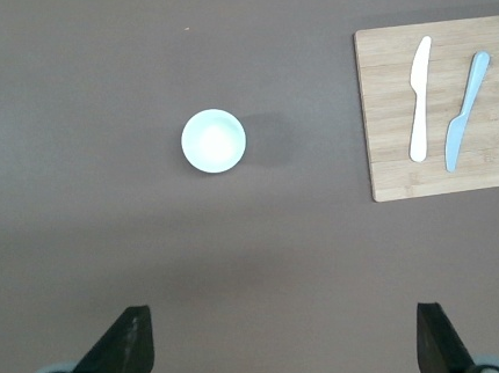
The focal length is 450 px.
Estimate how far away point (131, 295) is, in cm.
61.3
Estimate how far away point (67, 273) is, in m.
0.608
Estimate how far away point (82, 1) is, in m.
0.605
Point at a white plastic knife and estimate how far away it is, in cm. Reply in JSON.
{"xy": [418, 146], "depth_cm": 61.5}
